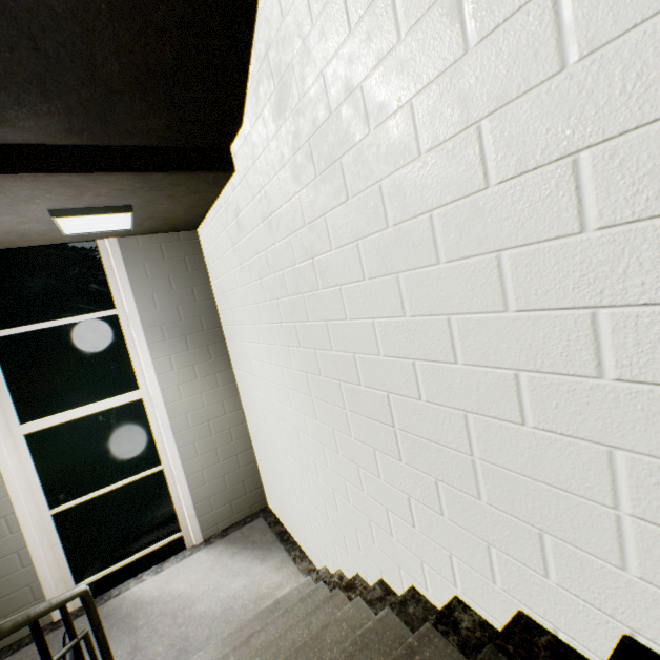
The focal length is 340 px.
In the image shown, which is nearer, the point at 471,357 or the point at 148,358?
the point at 471,357

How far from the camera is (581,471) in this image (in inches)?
34.0

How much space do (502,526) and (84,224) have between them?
3240 mm

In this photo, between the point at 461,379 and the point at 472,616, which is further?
the point at 472,616

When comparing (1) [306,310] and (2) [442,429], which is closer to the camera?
(2) [442,429]

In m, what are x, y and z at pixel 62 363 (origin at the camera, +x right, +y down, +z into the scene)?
(-2.60, 0.32, 3.26)

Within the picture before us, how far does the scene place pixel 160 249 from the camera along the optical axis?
3528mm

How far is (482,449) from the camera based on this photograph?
112 centimetres

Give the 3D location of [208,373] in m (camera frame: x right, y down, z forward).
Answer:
(-1.37, 0.49, 3.77)

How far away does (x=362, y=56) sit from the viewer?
1.13 m

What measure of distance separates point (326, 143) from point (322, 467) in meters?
1.98

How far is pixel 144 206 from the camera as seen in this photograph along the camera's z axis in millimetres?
2634

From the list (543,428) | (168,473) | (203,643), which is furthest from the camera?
(168,473)

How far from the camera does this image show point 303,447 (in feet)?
8.43

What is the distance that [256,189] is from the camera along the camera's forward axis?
212 centimetres

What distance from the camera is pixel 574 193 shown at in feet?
2.40

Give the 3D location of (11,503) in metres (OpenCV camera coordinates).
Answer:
(-2.79, 1.52, 2.93)

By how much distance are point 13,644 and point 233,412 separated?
260 cm

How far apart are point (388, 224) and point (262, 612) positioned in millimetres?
2905

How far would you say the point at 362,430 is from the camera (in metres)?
1.75

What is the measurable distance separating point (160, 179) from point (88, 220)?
2.60 feet

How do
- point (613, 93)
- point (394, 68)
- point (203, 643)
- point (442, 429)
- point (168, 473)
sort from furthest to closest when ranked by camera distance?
point (168, 473), point (203, 643), point (442, 429), point (394, 68), point (613, 93)

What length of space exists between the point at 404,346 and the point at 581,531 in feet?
2.42
